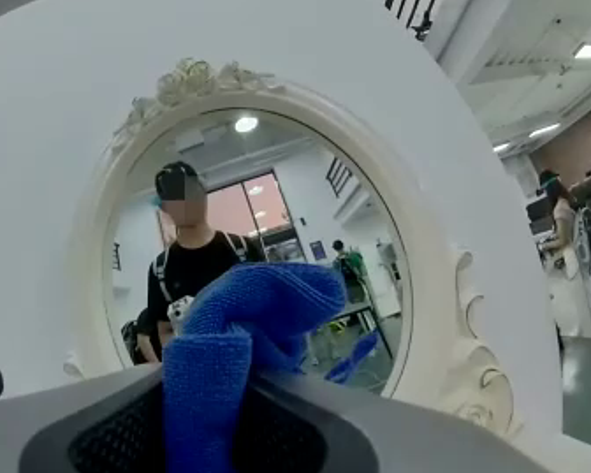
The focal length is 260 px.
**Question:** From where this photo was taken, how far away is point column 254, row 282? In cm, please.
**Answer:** approximately 9.9 centimetres

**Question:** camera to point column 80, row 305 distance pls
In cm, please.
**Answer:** approximately 29.8 centimetres

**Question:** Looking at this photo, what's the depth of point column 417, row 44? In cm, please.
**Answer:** approximately 52.6 centimetres

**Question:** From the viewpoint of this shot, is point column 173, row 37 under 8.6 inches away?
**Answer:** nope

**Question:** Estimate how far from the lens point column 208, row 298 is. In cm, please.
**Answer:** approximately 9.3 centimetres

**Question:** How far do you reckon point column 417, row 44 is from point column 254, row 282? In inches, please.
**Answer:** approximately 26.6 inches

